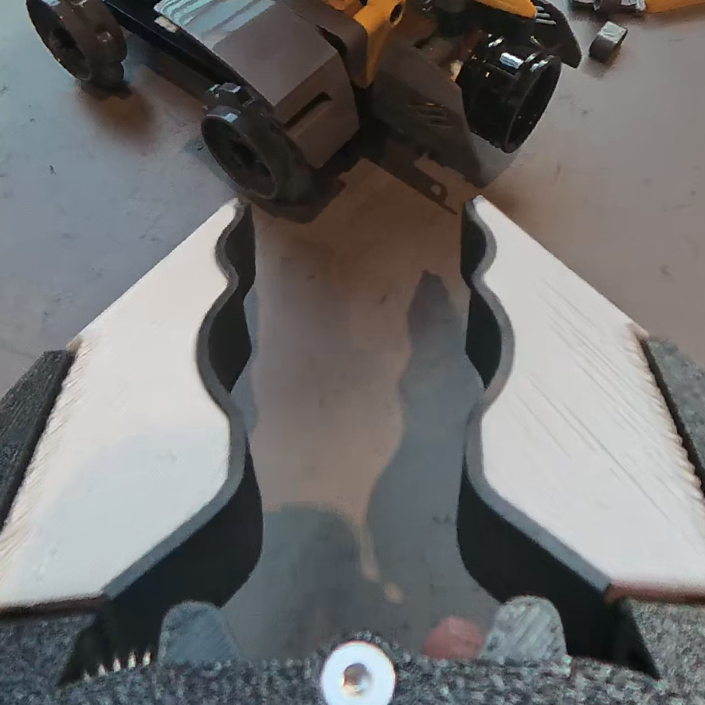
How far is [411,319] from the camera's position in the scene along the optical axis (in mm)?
187

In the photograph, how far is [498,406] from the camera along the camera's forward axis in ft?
0.277

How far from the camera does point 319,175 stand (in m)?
0.205

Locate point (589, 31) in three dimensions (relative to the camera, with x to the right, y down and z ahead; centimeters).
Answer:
(9.0, -12.4, 22.8)

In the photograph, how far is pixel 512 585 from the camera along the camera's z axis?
7.6 cm

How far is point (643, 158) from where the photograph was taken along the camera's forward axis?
0.678 ft

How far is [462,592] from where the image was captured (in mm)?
161

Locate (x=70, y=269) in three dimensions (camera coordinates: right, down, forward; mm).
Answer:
(-85, -27, 194)

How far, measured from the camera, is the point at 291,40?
150 mm

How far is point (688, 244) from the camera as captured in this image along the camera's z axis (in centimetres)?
19.4

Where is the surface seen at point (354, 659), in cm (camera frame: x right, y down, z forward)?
(0.0, 2.7, 6.2)

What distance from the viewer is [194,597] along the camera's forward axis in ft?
0.241
